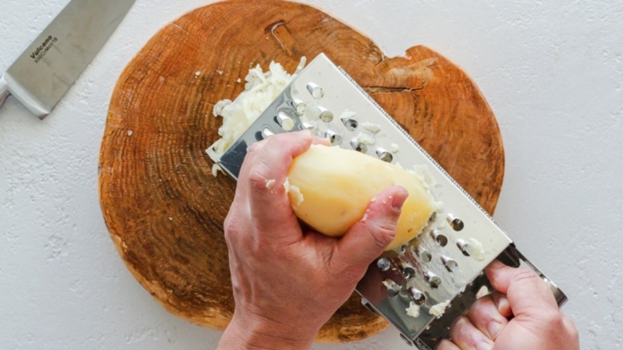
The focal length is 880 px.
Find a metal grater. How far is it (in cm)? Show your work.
Location: (437, 243)
Endpoints: (293, 81), (470, 305)
Span in pixels = sqrt((470 - 293)^2 + (305 - 81)^2) = 285 px
Real span ≈ 18.9 cm
Depth = focal length * real span / span in pixels = 880 * 18.9 / 285 = 58.4 cm
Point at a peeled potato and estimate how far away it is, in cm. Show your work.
Location: (352, 191)
Endpoints: (288, 177), (433, 208)
Span in pixels = sqrt((433 - 288)^2 + (208 - 177)^2) = 148 px
Real span ≈ 9.0 cm
Depth = focal length * real span / span in pixels = 880 * 9.0 / 148 = 53.5 cm
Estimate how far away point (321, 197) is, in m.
0.530
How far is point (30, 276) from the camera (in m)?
0.697
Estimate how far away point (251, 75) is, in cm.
63.4
